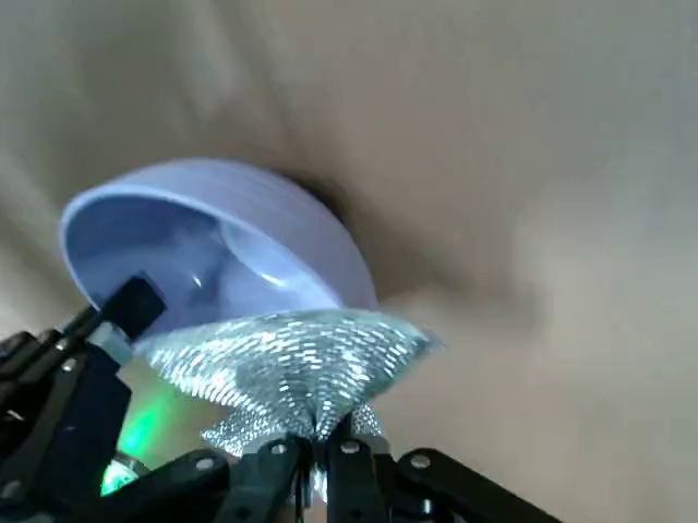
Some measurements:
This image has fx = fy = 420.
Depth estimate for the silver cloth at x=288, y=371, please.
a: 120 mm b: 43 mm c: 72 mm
a: 120 mm

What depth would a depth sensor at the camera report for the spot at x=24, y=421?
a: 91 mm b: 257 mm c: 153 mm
c: 153 mm

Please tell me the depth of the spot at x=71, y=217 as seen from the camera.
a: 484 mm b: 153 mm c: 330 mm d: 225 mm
b: 153 mm

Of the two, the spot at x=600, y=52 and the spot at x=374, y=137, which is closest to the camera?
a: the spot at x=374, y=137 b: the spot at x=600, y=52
b: the spot at x=600, y=52

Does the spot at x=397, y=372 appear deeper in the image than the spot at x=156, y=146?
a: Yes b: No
b: No

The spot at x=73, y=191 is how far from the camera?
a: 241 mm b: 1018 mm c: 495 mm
a: 241 mm

